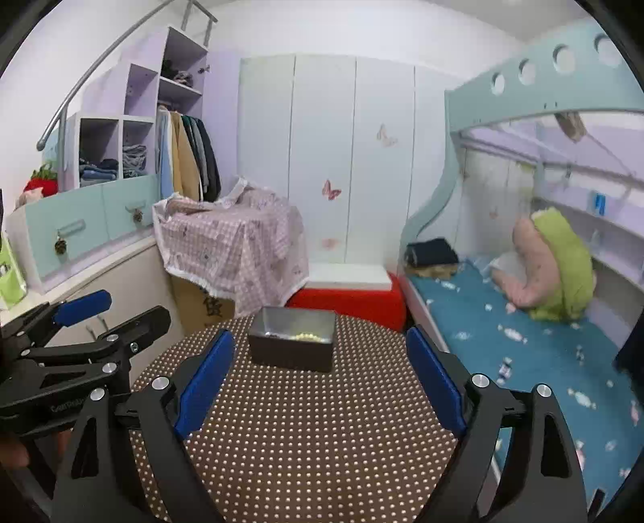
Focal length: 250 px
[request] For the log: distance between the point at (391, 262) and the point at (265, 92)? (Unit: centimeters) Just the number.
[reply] 147
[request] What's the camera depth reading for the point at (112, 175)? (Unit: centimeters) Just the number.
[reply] 71
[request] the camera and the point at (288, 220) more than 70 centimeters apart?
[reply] yes
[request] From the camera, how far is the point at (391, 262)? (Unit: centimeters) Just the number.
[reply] 172
